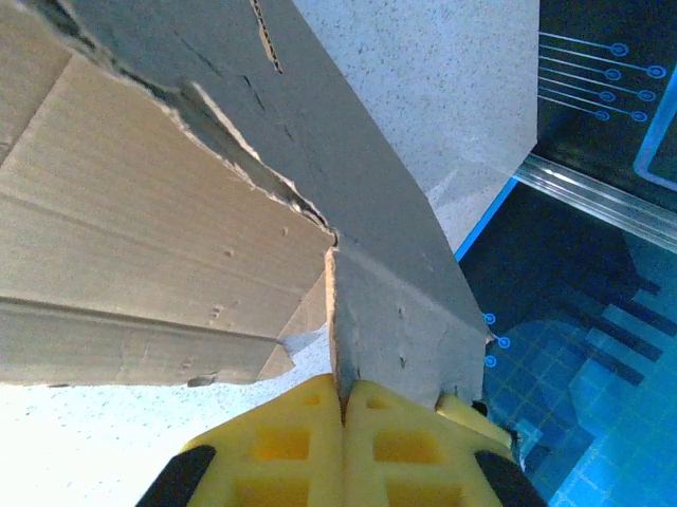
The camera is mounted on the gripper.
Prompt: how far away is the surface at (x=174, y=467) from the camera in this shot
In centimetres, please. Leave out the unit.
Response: 5.8

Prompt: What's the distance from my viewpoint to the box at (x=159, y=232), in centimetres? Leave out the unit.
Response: 24.4

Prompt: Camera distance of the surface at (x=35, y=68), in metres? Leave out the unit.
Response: 0.162

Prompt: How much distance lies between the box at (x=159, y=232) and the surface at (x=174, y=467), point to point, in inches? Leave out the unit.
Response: 8.2

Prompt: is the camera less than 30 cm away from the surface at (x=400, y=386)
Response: yes

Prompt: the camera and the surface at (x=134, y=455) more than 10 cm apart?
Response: yes

